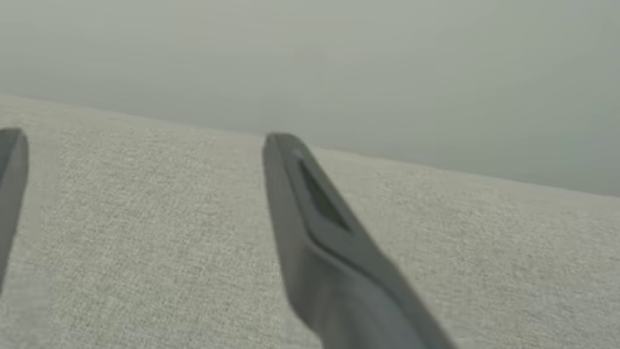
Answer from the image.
less depth (the surface at (x=383, y=339) vs the surface at (x=30, y=11)): The surface at (x=383, y=339).
est. distance the surface at (x=401, y=22) to the surface at (x=30, y=11): 17.0 inches.
true distance the surface at (x=207, y=257) to the surface at (x=383, y=339): 10.7 inches.
front-most of the surface at (x=488, y=246), the surface at (x=207, y=257): The surface at (x=207, y=257).
